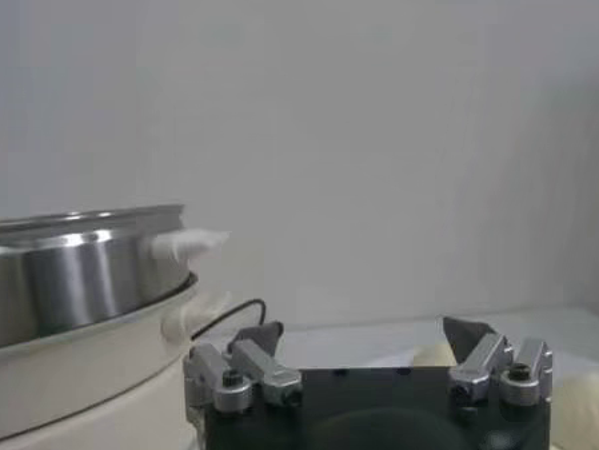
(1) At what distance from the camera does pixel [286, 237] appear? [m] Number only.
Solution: 0.695
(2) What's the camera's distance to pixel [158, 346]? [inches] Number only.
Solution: 14.0
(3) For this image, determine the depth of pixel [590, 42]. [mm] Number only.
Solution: 617
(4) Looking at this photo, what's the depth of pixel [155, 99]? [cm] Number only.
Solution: 70.7
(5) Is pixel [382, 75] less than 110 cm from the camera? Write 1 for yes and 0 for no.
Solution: 1
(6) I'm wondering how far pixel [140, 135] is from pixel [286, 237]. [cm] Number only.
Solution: 27.4
